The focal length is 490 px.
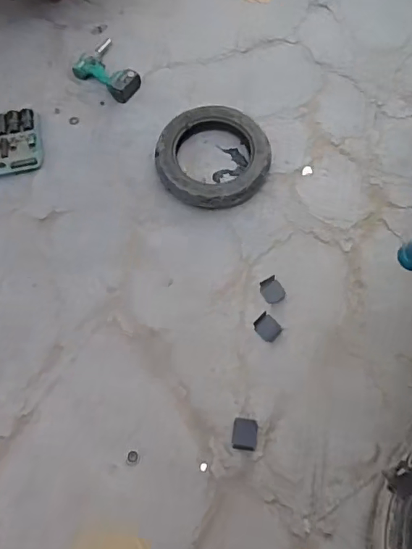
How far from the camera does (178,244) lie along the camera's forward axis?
1492 mm

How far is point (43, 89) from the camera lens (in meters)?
1.672

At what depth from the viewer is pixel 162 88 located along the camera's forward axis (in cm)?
166.2

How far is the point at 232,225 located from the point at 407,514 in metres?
0.835

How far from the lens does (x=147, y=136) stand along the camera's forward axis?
1620 mm

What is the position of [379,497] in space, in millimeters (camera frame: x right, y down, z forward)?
(413, 503, 1252)

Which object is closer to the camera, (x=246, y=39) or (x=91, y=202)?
(x=91, y=202)

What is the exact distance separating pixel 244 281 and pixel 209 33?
1033 millimetres

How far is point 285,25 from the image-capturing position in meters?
1.822

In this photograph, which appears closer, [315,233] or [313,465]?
[313,465]

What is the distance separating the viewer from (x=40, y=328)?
1.447 metres

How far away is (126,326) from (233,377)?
1.065 ft

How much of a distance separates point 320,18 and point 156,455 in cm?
165.3

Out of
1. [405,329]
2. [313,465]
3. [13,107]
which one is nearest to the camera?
[313,465]

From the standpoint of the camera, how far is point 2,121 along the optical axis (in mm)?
1630

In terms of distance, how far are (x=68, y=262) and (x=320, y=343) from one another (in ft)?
2.516

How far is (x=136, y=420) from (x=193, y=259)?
1.484 feet

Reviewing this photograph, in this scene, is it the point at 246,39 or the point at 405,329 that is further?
the point at 246,39

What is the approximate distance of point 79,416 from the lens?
1381 millimetres

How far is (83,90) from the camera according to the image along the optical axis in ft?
5.497

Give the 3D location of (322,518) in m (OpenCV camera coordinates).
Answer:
(0.289, 0.572, 1.316)

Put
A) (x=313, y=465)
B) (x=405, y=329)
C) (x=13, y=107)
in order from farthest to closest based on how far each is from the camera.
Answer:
1. (x=13, y=107)
2. (x=405, y=329)
3. (x=313, y=465)

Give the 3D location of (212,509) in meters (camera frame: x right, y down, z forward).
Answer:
(0.021, 0.543, 1.308)
